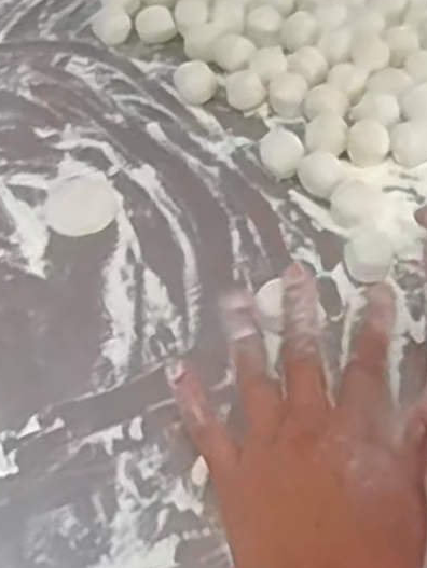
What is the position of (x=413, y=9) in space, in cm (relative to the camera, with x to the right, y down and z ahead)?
(13.7, -18.9, 56.5)

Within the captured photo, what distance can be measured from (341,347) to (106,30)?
281 mm

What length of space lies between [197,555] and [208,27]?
33.6 cm

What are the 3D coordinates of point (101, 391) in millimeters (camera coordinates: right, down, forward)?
(-56, 54, 450)

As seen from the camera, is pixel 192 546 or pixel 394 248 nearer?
pixel 192 546

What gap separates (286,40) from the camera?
56.1 cm

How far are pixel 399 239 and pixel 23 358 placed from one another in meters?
0.219

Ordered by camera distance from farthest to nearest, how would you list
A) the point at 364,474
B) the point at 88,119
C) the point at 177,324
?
1. the point at 88,119
2. the point at 177,324
3. the point at 364,474

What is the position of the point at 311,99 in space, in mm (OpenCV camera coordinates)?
(62, -116, 529)

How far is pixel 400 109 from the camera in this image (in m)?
0.519

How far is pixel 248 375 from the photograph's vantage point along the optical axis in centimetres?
41.4

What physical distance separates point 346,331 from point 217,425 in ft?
0.313

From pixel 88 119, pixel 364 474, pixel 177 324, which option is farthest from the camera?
pixel 88 119

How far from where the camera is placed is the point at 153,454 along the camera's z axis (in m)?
0.431

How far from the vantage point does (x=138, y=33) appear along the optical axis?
0.580 metres

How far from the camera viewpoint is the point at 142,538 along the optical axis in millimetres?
409

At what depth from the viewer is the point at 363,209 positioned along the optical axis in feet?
1.594

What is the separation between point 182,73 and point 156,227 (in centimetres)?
11.2

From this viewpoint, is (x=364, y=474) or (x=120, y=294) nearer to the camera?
(x=364, y=474)

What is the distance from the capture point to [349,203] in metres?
0.489

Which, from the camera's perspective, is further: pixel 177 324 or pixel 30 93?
pixel 30 93

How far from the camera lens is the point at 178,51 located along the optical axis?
573 millimetres

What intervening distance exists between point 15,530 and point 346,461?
0.512ft
